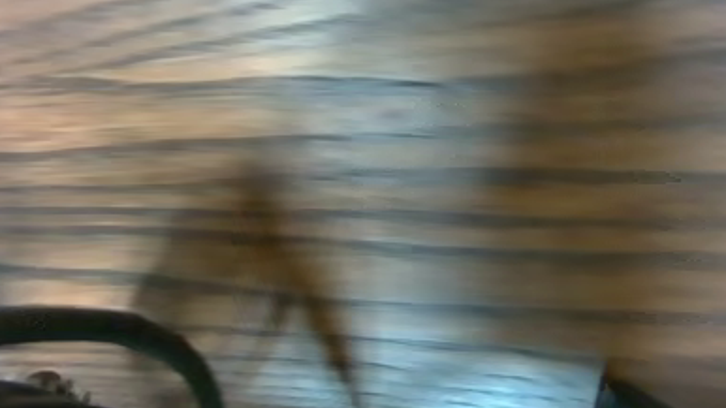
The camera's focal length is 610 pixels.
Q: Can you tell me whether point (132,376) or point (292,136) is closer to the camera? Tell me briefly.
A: Point (292,136) is the nearer one.
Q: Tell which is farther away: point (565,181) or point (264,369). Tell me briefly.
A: That would be point (264,369).
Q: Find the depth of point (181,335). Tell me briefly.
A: Somewhere near 11.3 centimeters.
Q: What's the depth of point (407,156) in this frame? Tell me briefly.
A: The camera is 9.4 centimeters from point (407,156).
